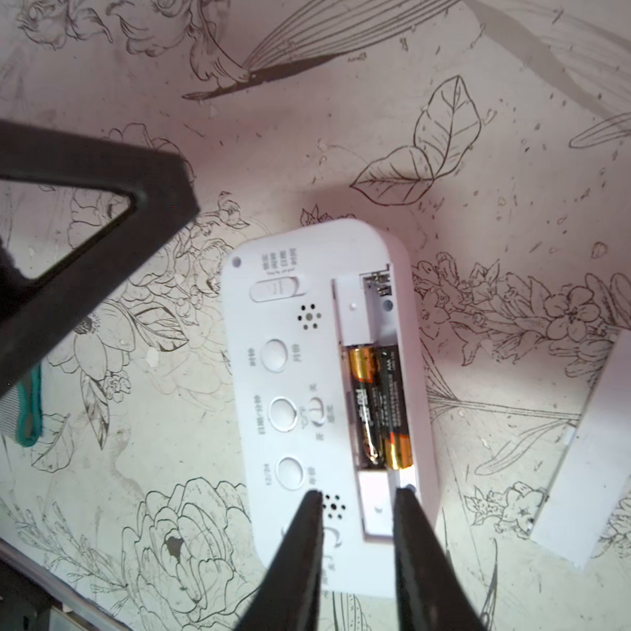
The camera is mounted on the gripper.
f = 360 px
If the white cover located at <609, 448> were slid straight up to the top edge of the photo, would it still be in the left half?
no

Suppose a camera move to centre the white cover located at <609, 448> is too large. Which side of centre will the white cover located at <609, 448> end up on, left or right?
left

